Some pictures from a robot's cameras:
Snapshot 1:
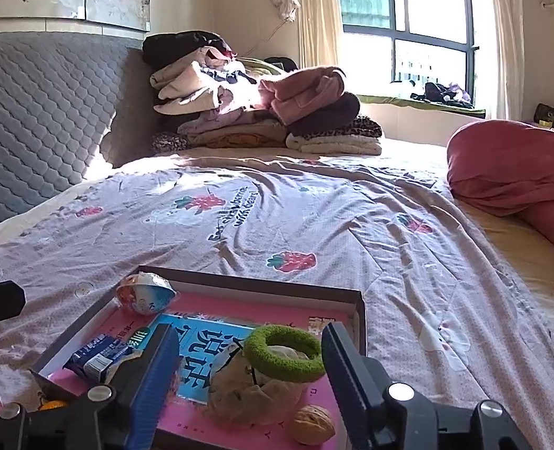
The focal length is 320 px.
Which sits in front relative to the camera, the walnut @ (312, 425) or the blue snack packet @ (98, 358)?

The walnut

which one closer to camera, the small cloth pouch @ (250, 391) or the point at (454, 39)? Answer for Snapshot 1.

The small cloth pouch @ (250, 391)

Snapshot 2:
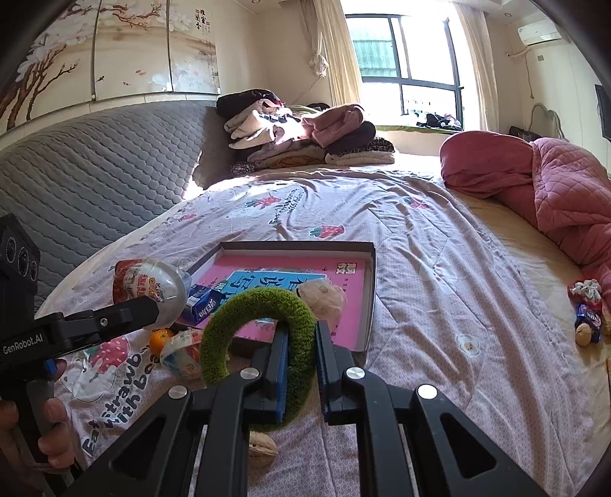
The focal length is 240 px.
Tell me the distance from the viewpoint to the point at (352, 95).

Roughly 202.0 cm

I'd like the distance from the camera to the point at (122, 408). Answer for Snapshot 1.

Roughly 6.6 cm

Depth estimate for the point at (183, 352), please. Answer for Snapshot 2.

Roughly 19.5 cm

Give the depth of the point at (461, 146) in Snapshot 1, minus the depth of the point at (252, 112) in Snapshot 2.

-39.1 cm

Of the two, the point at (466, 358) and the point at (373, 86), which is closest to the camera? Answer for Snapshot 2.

The point at (466, 358)

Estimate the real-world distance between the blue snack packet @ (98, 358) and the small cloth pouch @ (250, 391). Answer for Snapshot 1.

Roughly 15.3 cm

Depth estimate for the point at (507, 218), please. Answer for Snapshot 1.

Roughly 65.7 cm

